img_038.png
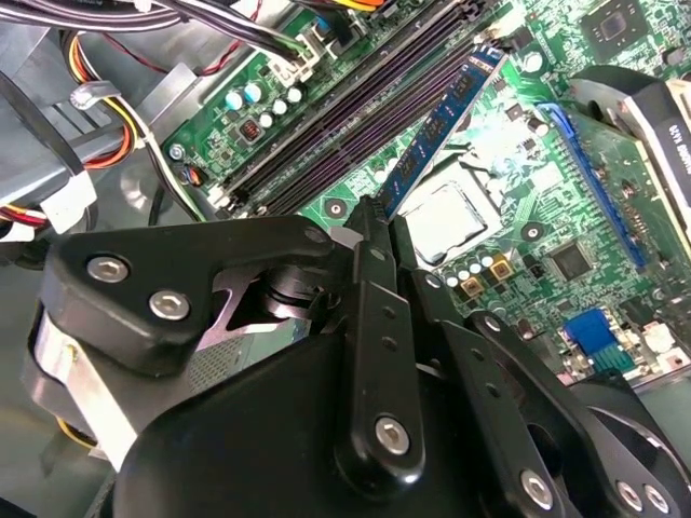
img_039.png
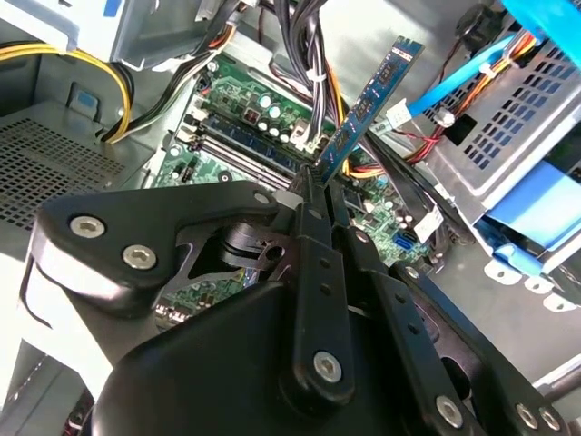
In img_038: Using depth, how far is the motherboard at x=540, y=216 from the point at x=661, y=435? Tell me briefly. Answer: Just about 11.1 centimeters.
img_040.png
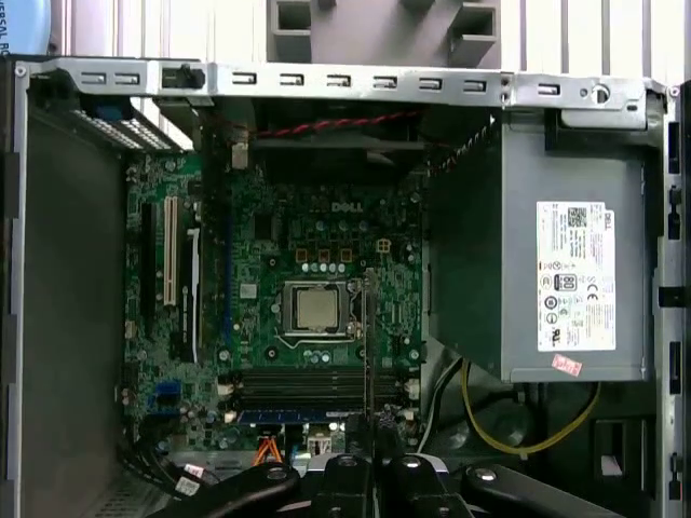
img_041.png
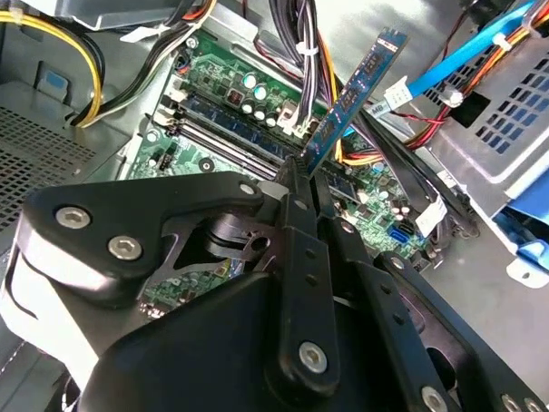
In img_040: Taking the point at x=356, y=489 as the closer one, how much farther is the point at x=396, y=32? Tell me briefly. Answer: Close to 27.1 centimeters.
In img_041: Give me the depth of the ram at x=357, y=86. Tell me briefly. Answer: The ram at x=357, y=86 sits about 14.7 centimeters away.
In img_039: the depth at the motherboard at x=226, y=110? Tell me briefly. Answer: Its depth is about 26.5 centimeters.
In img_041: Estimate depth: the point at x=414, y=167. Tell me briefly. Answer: 19.5 centimeters or so.
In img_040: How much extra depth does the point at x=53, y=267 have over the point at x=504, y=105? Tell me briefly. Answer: Close to 5.4 centimeters.
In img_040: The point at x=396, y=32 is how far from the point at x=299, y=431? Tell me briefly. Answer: Straight line: 34.7 centimeters.
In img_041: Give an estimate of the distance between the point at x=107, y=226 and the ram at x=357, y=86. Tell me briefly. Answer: approx 11.3 centimeters
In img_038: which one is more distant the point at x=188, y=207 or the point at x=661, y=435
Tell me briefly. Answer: The point at x=188, y=207, it's more distant.
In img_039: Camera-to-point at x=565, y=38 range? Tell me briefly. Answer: 9.9 centimeters from the camera.
